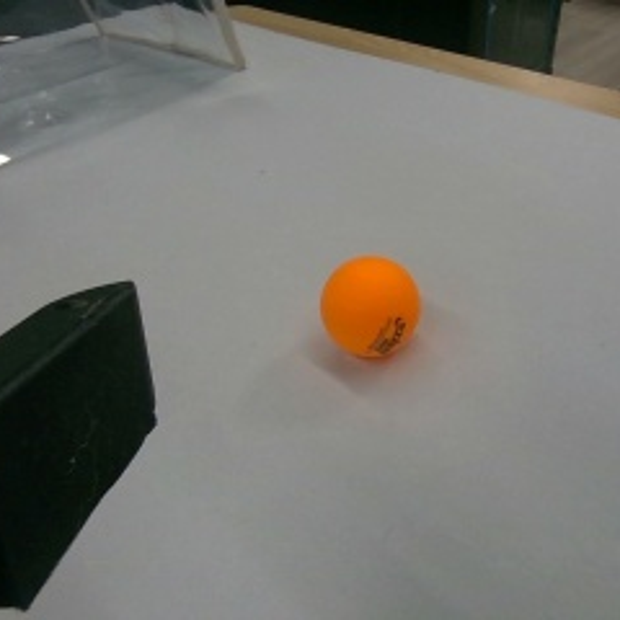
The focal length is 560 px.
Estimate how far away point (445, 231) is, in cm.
29.9
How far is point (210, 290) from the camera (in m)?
0.268
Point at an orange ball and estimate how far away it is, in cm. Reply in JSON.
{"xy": [370, 303], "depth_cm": 21.0}
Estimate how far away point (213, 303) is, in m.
0.261
